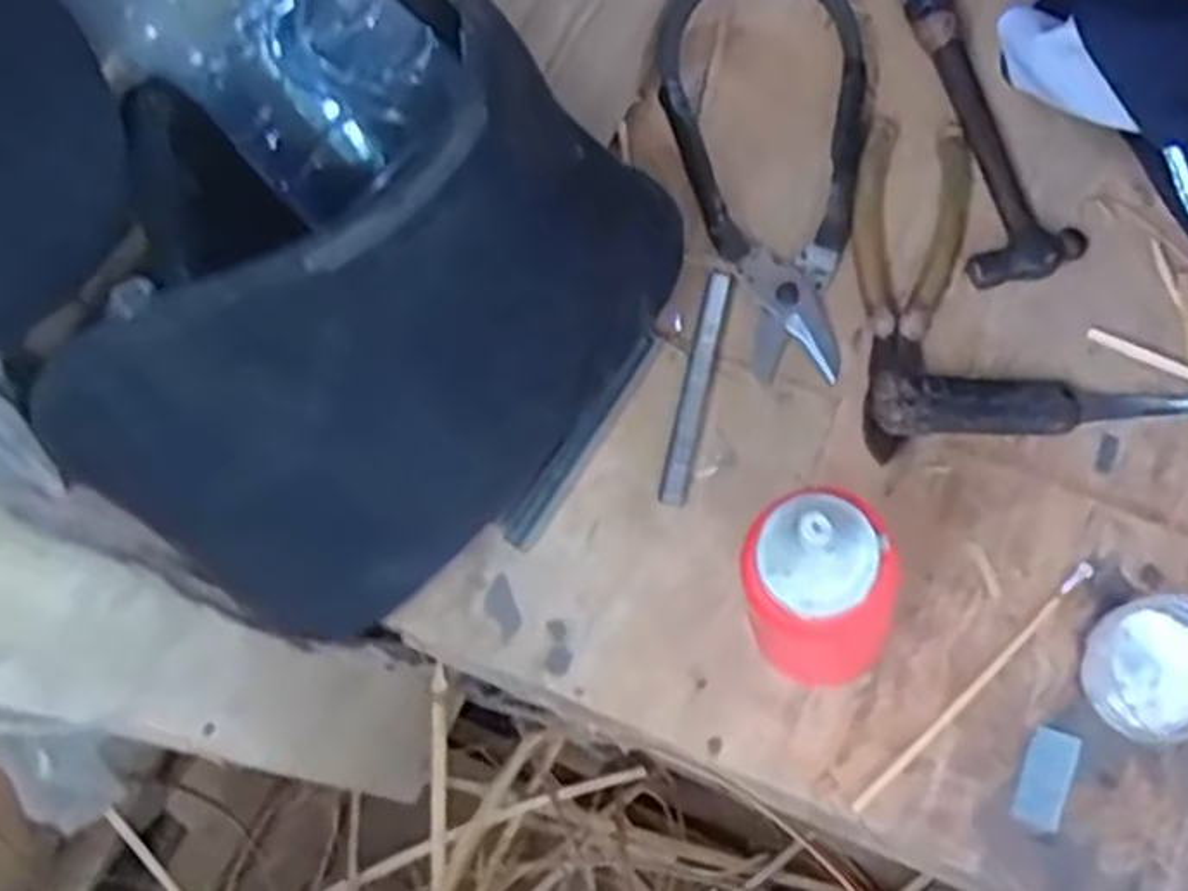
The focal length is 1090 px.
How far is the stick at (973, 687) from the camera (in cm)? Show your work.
Edge pixels: (1091, 563), (854, 812)
True size ~ 14.3 cm
Size in pixels = sqrt((1091 - 854)**2 + (812 - 563)**2) = 344 px
Distance = focal length * true size / size in pixels = 1090 * 14.3 / 344 = 45.3 cm
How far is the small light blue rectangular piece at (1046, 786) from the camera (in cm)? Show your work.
Edge pixels: (1061, 730), (1031, 829)
True size ~ 4.2 cm
Size in pixels = sqrt((1061 - 1031)**2 + (829 - 730)**2) = 103 px
Distance = focal length * true size / size in pixels = 1090 * 4.2 / 103 = 44.4 cm
